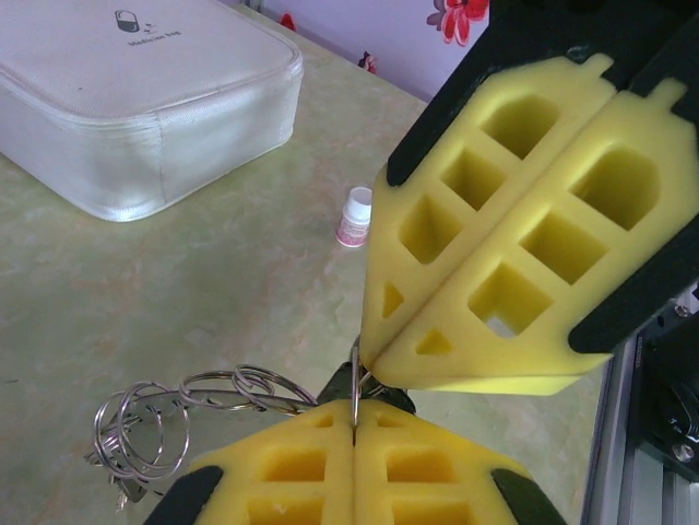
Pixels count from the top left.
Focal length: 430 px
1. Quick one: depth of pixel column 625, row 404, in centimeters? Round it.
36
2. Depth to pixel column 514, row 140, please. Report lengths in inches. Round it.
3
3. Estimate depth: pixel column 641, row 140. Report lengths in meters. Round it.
0.06
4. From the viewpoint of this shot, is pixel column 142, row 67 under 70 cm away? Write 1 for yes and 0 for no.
1
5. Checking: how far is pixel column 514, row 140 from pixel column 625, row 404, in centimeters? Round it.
37
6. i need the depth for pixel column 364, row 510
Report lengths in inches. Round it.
2
